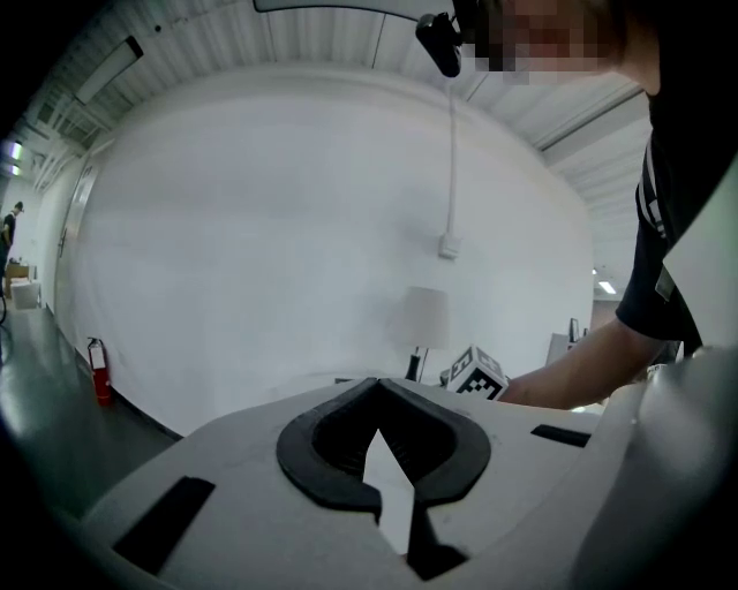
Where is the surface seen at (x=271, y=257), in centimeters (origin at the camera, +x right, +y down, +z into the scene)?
(-40.5, -14.5, 62.5)

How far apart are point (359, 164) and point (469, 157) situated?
0.65m

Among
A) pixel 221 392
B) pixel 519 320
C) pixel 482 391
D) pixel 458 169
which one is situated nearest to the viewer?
pixel 482 391

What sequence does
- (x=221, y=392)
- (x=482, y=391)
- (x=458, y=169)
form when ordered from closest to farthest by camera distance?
(x=482, y=391) < (x=221, y=392) < (x=458, y=169)

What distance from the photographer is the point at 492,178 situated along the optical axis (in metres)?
0.79

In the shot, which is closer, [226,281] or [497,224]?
[226,281]

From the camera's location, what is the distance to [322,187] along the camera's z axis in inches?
25.59

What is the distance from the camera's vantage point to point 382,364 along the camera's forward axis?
2.291 ft

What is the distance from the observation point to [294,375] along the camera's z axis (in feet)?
2.10

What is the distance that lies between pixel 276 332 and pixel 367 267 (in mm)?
446

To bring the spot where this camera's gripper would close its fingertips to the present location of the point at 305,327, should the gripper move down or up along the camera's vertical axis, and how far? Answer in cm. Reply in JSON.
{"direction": "down", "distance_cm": 7.9}

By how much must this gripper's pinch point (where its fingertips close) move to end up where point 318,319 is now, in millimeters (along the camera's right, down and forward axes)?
(-223, 47, 548)

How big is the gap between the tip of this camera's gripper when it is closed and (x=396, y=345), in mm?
624

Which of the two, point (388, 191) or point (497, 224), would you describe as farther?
point (497, 224)

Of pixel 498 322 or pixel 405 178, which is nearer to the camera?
pixel 405 178

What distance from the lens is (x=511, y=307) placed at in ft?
2.66

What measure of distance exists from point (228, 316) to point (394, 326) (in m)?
0.67

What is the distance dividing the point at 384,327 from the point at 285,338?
0.40 metres

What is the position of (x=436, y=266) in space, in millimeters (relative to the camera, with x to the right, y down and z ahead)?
(271, -119, 731)

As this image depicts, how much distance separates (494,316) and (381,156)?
0.96 m

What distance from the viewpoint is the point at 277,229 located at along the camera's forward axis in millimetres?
626

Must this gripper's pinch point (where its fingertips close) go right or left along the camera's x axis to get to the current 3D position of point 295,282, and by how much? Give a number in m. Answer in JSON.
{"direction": "left", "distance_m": 0.311}

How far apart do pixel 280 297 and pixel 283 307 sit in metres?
0.04

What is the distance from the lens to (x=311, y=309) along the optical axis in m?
0.65

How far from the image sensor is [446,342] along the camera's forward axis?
1.603 feet

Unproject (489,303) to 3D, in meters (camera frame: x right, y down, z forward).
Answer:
(0.578, 0.048, 0.783)

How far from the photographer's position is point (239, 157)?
1.912ft
